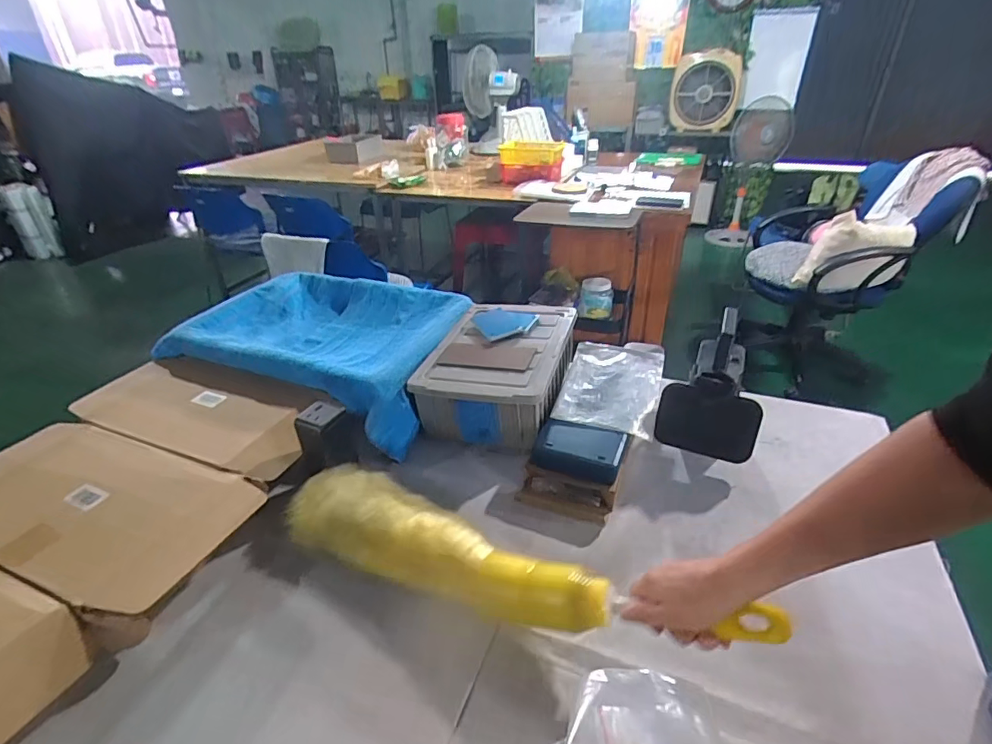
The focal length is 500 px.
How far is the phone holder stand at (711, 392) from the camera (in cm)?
74.3
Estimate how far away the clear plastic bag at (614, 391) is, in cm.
81.0
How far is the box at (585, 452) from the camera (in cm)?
70.5
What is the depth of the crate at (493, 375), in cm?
85.5
